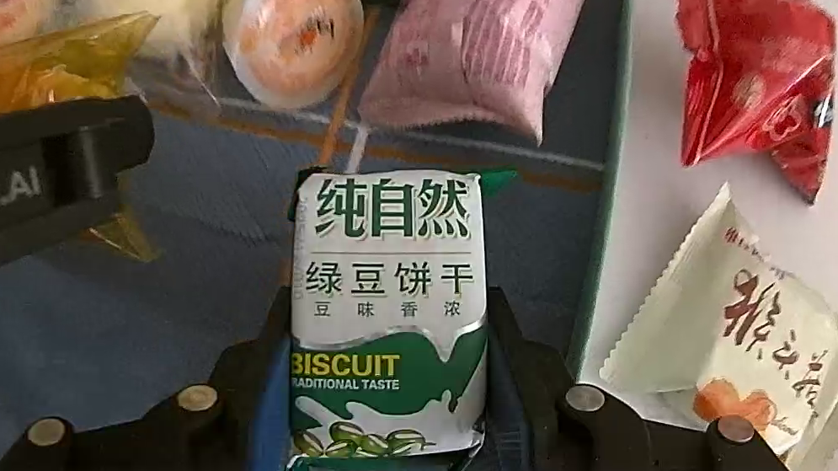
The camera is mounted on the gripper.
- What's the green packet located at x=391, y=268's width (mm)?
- 38 mm
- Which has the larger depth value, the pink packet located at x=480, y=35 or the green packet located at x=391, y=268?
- The pink packet
